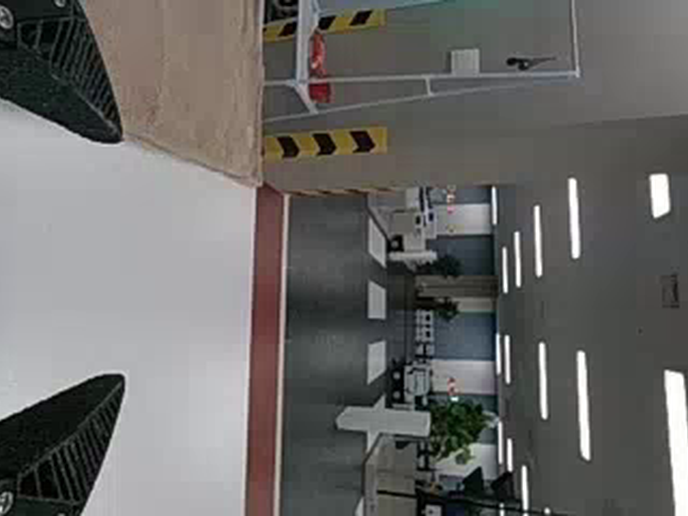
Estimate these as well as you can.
Query: Depth reading at the point at (652,162)?
[1] 3.63 m [2] 2.49 m [3] 5.29 m
Result: [2] 2.49 m
Query: Depth reading at the point at (142,216)?
[1] 0.40 m [2] 0.20 m
Result: [1] 0.40 m
Query: Depth reading at the point at (482,173)?
[1] 2.67 m [2] 4.81 m
Result: [1] 2.67 m
Query: Depth reading at the point at (381,420)?
[1] 10.02 m [2] 4.77 m [3] 21.06 m
Result: [2] 4.77 m
